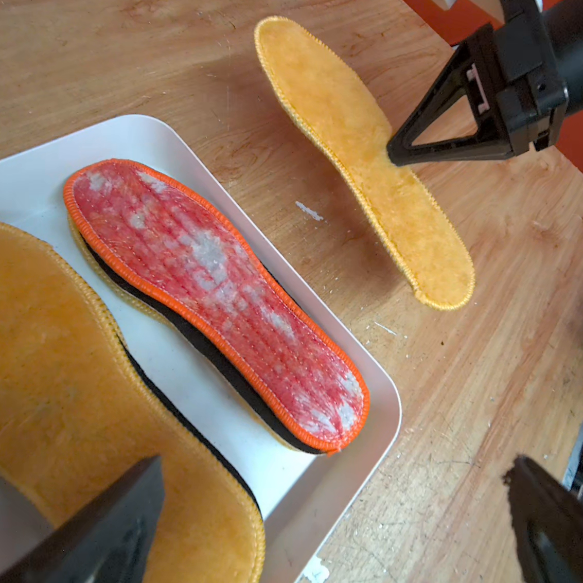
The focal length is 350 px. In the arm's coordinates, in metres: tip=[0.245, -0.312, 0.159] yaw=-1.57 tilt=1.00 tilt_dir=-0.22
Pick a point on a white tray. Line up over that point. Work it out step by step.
White tray: at (306, 489)
Going straight down, the gripper lands at: (258, 474)
Error right in the image ≈ 0.030 m
Error up in the image ≈ -0.007 m
Image right, in the arm's axes = (cos(yaw), sin(yaw)) = (cos(-1.57), sin(-1.57)) = (0.001, -1.000)
Image up, in the arm's axes = (-sin(yaw), cos(yaw)) = (1.000, 0.001)
Move = error right × image right + error up × image up = 0.030 × (0.001, -1.000) + (-0.007) × (1.000, 0.001) = (-0.007, -0.030) m
New position = tip + move = (0.245, -0.312) + (-0.007, -0.030) = (0.238, -0.342) m
Length of the move = √((-0.007)² + (-0.030)²) = 0.031 m
Lined up already (within 0.02 m)? 0.031 ≥ 0.02, so no
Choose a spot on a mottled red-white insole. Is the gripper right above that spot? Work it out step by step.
Mottled red-white insole: at (169, 243)
Going straight down, the gripper lands at: (258, 474)
Error right in the image ≈ -0.073 m
Error up in the image ≈ 0.124 m
Image right, in the arm's axes = (cos(yaw), sin(yaw)) = (cos(-1.57), sin(-1.57)) = (0.001, -1.000)
Image up, in the arm's axes = (-sin(yaw), cos(yaw)) = (1.000, 0.001)
Move = error right × image right + error up × image up = -0.073 × (0.001, -1.000) + 0.124 × (1.000, 0.001) = (0.124, 0.073) m
New position = tip + move = (0.245, -0.312) + (0.124, 0.073) = (0.369, -0.239) m
Length of the move = √(0.124² + 0.073²) = 0.144 m
Lined up (within 0.02 m)? 0.144 ≥ 0.02, so no
